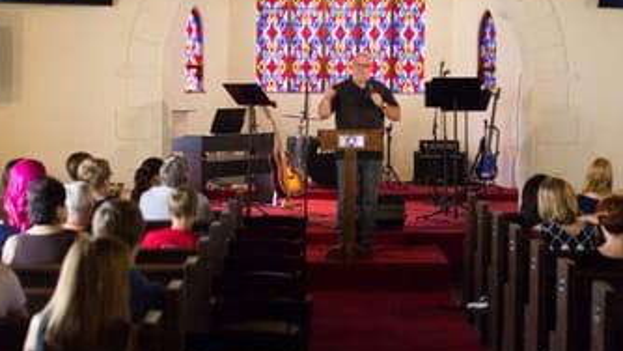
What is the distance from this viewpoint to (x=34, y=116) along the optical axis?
431 inches

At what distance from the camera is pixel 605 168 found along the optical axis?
6674 mm

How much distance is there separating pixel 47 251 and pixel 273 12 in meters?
11.1

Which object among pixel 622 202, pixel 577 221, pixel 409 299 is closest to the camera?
pixel 622 202

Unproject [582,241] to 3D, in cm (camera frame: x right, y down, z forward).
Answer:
(126, 31, 553)

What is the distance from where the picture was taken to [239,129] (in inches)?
483

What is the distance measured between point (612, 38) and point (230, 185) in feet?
13.3

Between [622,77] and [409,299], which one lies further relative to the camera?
[622,77]

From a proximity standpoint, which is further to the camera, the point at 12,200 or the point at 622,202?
the point at 12,200

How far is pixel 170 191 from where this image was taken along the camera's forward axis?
6515 mm

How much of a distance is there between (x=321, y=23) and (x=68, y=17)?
542 centimetres

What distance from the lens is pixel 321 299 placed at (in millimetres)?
8394

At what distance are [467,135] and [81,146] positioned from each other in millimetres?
5751

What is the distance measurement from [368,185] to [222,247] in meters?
2.69

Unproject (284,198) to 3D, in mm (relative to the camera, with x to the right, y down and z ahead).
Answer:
(-286, 246, 12687)

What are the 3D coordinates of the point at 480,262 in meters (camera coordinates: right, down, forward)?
(1.08, 0.55, 7.60)

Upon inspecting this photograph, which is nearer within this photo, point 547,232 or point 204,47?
point 547,232

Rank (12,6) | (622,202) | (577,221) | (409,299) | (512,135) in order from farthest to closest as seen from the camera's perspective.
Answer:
(512,135), (12,6), (409,299), (577,221), (622,202)

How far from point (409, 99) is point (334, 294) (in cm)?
720

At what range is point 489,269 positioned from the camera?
7.13 metres

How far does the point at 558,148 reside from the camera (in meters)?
11.0

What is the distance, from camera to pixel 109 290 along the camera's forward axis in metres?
3.21

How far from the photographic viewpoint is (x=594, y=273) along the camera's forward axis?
466cm
